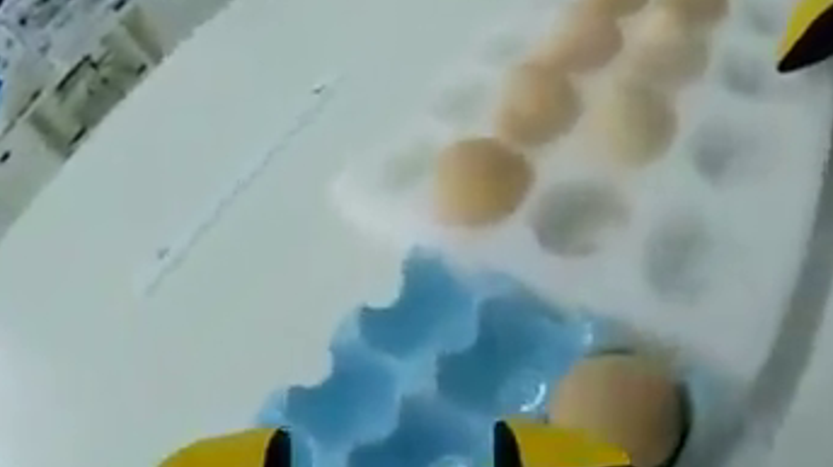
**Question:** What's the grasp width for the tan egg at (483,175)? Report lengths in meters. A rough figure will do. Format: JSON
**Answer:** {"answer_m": 0.04}

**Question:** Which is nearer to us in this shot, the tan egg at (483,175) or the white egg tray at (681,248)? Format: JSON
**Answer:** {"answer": "white egg tray"}

